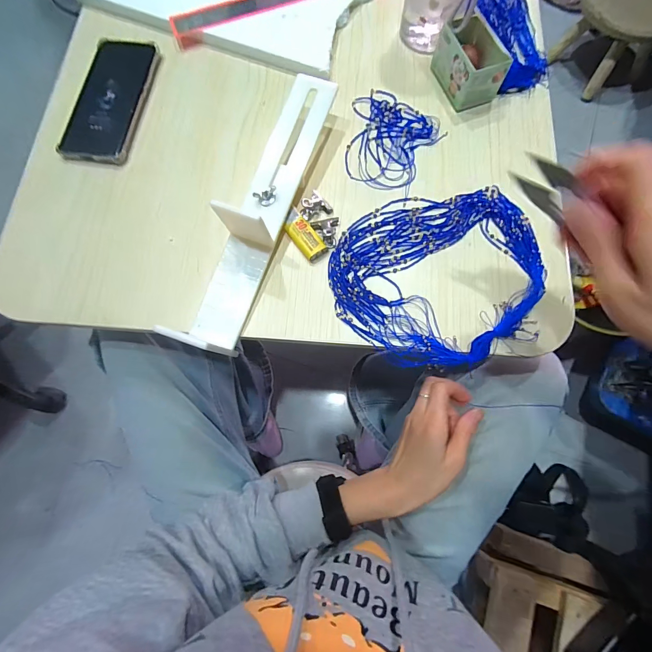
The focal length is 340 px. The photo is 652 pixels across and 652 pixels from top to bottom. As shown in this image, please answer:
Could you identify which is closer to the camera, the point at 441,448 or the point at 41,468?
the point at 441,448

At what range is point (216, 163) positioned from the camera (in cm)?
38.3

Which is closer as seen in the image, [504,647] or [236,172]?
[236,172]

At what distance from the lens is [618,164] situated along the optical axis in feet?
0.590

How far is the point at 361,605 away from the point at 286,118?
44.9 cm

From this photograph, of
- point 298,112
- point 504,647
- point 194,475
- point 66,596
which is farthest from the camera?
point 504,647

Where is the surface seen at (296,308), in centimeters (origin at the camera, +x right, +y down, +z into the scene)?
(-2.9, -1.7, 33.6)

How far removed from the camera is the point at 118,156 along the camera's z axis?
37.8 centimetres

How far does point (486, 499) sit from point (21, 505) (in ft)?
3.154

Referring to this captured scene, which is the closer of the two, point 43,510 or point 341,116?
point 341,116

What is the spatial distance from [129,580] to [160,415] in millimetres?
194

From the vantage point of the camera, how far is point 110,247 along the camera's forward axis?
0.353m

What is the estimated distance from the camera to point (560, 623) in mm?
584

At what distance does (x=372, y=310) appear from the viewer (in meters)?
0.332

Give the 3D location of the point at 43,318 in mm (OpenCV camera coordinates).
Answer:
(-283, -8, 340)

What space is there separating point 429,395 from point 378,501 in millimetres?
113

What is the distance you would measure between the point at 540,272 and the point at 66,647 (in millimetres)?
453

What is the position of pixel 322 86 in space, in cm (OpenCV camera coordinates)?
(-0.4, -24.9, 35.4)

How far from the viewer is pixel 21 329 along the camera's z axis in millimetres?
806

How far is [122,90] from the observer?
0.395 meters

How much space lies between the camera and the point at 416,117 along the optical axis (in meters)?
0.387

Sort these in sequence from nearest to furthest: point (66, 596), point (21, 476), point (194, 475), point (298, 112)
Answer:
point (66, 596) → point (298, 112) → point (194, 475) → point (21, 476)

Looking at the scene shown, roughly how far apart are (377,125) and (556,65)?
1.045 meters
